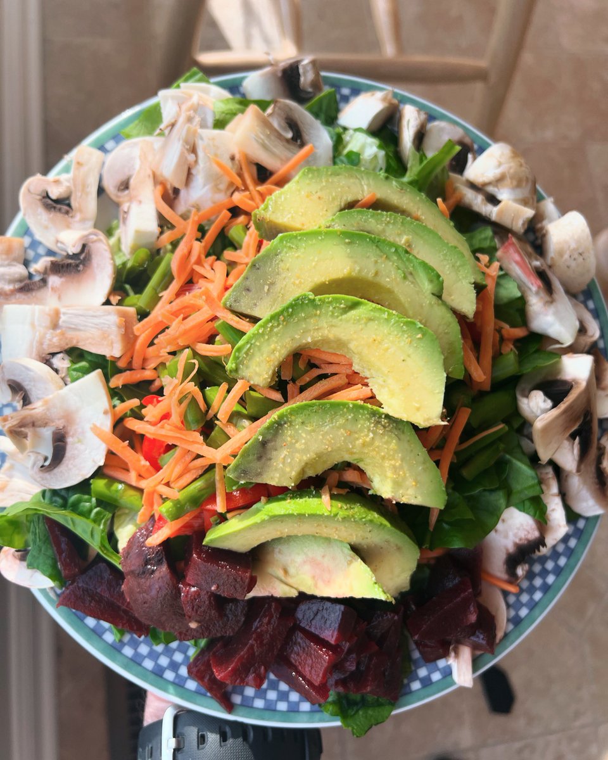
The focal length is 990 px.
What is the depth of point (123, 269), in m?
0.415
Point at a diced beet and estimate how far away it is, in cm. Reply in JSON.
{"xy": [152, 584], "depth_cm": 37.4}
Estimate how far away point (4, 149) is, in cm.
53.9
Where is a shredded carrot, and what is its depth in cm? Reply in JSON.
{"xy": [291, 164], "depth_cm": 40.3}
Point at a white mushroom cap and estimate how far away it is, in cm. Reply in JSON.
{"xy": [63, 198], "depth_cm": 42.1}
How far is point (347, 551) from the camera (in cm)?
35.7
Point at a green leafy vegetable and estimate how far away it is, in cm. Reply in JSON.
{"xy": [154, 110], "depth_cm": 43.2}
